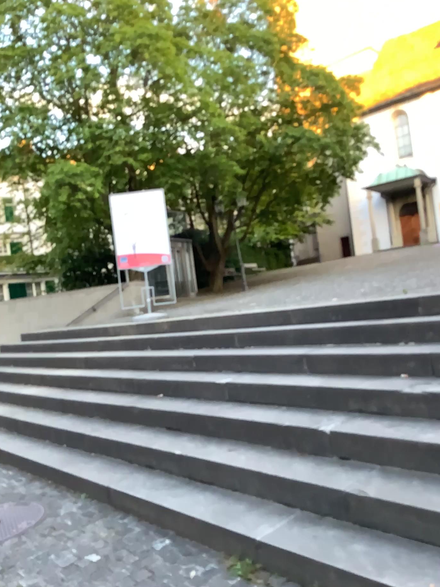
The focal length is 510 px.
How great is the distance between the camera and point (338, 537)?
219 centimetres

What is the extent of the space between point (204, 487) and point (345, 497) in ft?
3.15

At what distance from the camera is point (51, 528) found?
304 centimetres

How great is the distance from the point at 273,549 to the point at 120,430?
206 centimetres

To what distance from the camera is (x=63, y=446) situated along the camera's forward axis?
4.27 meters

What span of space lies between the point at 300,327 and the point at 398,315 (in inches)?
35.5

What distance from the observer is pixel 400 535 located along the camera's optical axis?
213 centimetres

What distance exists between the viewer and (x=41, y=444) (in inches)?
174

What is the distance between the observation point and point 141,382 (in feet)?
15.7

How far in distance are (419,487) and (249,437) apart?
119 centimetres

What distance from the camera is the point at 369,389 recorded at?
3059 millimetres

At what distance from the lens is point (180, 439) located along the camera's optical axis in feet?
11.5

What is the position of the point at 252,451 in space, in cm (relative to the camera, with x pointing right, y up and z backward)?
(19, -94, -302)

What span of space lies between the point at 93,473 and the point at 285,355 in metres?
1.65

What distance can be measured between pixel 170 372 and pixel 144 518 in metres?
1.88

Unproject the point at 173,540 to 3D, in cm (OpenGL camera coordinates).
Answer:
(-24, -129, -265)

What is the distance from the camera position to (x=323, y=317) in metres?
4.15

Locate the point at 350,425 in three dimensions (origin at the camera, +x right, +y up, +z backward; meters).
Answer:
(0.72, -0.73, -2.80)
